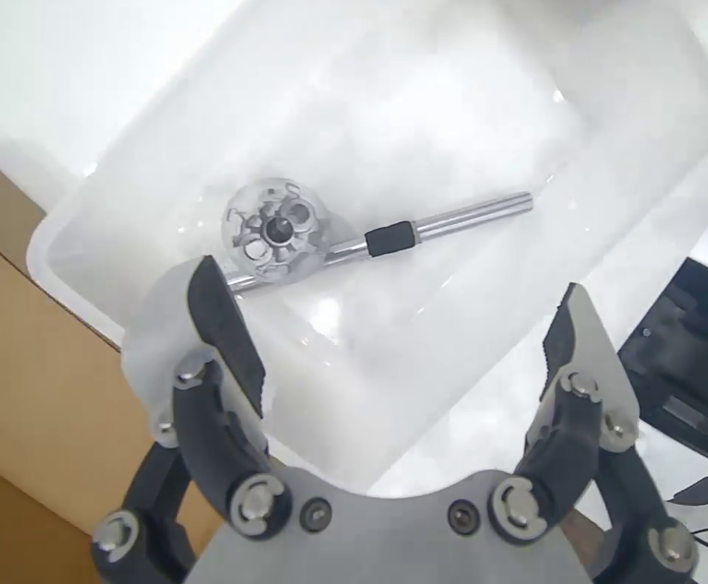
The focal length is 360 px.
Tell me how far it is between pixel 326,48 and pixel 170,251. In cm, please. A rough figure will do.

17 cm

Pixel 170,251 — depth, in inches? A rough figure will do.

10 in

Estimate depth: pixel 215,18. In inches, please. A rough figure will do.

8 in

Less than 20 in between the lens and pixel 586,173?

Yes

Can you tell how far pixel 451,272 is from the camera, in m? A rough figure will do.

0.27 m

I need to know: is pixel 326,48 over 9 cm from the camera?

Yes

